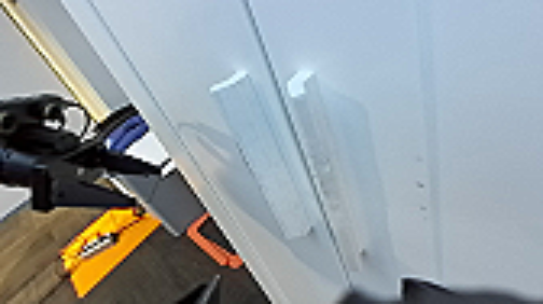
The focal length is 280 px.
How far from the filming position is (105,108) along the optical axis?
1727 millimetres

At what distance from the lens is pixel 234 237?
2.244 feet

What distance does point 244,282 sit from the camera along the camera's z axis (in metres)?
1.30

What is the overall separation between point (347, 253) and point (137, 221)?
1.92 meters

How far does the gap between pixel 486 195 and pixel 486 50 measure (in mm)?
87

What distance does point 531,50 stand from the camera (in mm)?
106

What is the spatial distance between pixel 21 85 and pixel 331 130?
88.17 inches

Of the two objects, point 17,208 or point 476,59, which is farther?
point 17,208

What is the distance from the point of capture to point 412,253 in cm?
24.3

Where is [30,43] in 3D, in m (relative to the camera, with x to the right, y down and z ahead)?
(-1.421, -0.676, 1.707)

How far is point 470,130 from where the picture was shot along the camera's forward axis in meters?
0.14

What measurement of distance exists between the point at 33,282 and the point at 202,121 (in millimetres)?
2163

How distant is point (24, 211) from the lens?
103.60 inches

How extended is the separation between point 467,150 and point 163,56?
0.30 meters

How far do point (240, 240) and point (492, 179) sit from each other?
0.57 meters

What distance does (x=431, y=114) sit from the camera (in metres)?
0.15

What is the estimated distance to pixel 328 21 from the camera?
0.16m

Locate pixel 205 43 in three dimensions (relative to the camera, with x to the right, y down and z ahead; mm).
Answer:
(-52, -98, 249)

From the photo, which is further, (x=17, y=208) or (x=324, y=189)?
(x=17, y=208)

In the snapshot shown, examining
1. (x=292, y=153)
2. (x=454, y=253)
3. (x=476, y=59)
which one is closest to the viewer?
(x=476, y=59)

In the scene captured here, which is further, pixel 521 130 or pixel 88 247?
pixel 88 247

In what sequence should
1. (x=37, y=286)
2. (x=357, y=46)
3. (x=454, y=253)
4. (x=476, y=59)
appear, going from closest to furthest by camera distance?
(x=476, y=59) < (x=357, y=46) < (x=454, y=253) < (x=37, y=286)

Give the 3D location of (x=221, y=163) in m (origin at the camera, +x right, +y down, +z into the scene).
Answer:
(-0.062, 0.013, 0.414)
